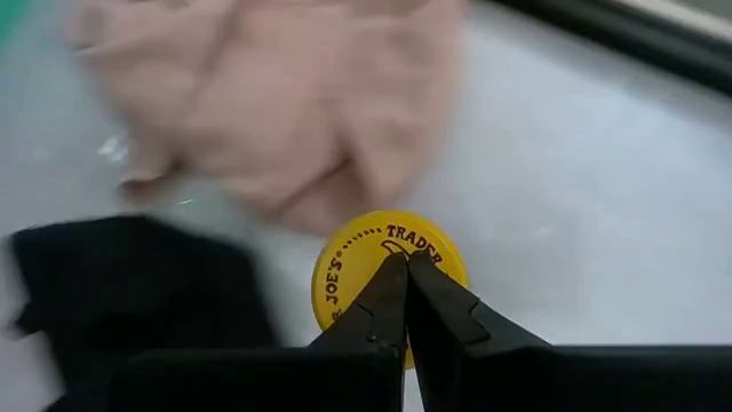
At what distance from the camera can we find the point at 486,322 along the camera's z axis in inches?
2.62

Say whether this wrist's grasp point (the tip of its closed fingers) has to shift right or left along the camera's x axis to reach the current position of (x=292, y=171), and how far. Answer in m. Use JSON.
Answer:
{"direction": "left", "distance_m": 0.055}

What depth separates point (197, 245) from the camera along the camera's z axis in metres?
0.185

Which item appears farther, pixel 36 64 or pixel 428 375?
pixel 36 64

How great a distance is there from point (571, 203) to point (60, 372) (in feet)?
0.892

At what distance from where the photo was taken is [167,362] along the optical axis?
3.4 centimetres

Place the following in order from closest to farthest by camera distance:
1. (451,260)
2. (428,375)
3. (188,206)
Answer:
(428,375)
(451,260)
(188,206)

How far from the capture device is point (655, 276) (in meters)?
0.194

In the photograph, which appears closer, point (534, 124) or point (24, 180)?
point (534, 124)

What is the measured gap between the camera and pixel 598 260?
20.0 centimetres

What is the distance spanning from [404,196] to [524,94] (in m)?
0.092

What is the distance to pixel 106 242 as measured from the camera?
18.0cm

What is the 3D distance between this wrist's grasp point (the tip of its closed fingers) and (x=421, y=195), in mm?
113

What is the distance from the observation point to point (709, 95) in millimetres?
203

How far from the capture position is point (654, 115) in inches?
8.09

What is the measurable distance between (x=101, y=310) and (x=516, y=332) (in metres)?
0.196

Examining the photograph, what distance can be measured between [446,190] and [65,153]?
0.861 feet

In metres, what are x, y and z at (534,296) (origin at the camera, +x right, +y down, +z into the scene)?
(0.088, 0.049, 0.202)

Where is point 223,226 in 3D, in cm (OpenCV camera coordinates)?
(-9.3, 1.2, 23.2)

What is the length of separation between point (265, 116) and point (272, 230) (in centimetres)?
6.8

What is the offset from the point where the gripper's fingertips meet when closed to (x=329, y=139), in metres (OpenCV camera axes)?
(-0.034, -0.056, 0.096)

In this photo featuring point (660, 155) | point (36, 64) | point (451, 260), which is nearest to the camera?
point (451, 260)

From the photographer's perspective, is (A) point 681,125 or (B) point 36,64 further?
(B) point 36,64

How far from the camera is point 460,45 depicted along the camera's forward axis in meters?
0.194

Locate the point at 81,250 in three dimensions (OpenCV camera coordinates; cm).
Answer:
(-14.3, 2.1, 18.1)

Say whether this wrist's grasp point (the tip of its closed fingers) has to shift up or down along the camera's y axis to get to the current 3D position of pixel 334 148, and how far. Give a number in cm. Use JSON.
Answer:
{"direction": "up", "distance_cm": 5.1}

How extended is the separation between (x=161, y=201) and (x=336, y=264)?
0.611 feet
